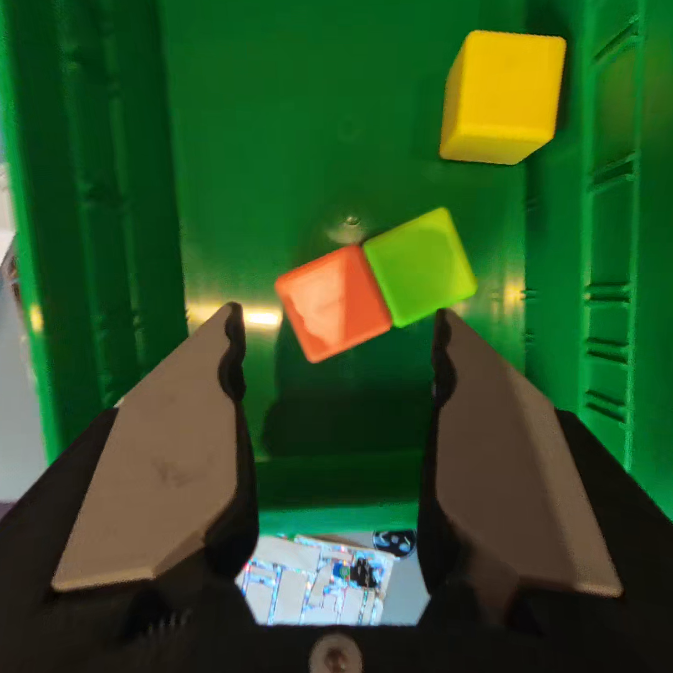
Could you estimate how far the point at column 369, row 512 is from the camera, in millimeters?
Roughly 204 mm.

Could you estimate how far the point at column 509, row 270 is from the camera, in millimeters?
Roughly 241 mm.

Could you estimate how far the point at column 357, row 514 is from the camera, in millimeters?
Roughly 203 mm.

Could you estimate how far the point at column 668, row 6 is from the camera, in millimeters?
Roughly 149 mm.

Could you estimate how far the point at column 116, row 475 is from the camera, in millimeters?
Roughly 76 mm.

